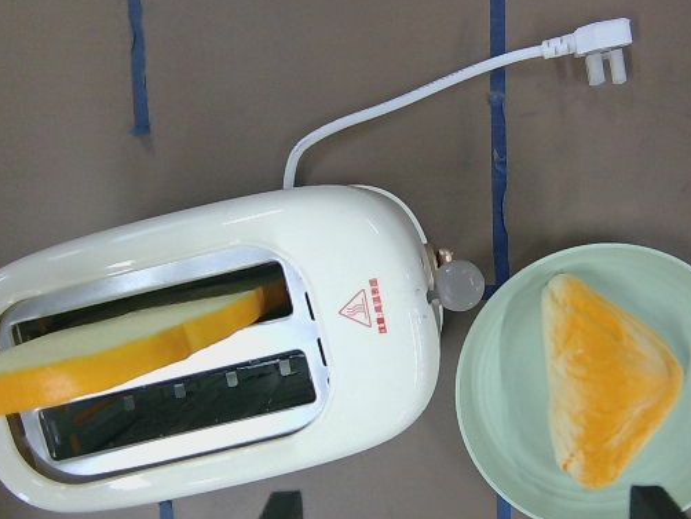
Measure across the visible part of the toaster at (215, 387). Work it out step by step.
Physical size ≈ 12.9 cm
Edges: (177, 213), (237, 483)
Apparent size = √((237 − 177)² + (483 − 213)²) = 277 px
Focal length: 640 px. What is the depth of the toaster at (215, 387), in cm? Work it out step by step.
Distance = focal length × physical size / apparent size = 640 × 12.9 / 277 = 29.8 cm
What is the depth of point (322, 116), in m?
0.43
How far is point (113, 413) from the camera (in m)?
0.33
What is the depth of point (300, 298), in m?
0.29
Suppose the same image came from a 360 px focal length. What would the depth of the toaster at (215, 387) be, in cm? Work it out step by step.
Distance = focal length × physical size / apparent size = 360 × 12.9 / 277 = 16.8 cm
